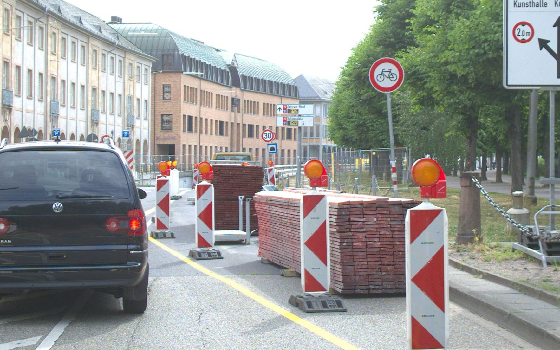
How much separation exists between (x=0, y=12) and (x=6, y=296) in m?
64.1

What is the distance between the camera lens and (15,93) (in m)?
74.1

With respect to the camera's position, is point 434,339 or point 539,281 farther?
point 539,281

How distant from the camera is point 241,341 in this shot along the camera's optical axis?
9.25m

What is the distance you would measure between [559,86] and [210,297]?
5.48 meters

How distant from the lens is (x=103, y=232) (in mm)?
9705

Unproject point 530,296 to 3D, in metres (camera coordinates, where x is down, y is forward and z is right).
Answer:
(1.24, 11.16, 2.57)

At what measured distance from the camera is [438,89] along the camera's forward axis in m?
42.3

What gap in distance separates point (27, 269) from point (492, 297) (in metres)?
4.68

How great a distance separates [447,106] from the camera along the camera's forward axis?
4384cm

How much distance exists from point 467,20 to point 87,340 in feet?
87.1

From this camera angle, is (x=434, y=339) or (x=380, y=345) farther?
(x=380, y=345)

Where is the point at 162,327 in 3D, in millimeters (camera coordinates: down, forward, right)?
(1400, 10074, -1093)

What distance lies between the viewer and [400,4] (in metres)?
55.7

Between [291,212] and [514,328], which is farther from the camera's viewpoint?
[291,212]

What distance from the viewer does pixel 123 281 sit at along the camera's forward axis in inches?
389

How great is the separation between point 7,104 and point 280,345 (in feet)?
219

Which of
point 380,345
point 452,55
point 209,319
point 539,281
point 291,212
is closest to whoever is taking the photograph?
point 380,345

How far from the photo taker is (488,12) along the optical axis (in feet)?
110

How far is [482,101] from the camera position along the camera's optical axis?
116 ft

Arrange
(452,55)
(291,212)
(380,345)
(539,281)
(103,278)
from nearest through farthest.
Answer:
(380,345) < (103,278) < (539,281) < (291,212) < (452,55)

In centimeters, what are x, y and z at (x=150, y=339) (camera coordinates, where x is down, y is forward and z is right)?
(142, 945, -113)

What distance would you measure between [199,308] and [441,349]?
13.9 feet
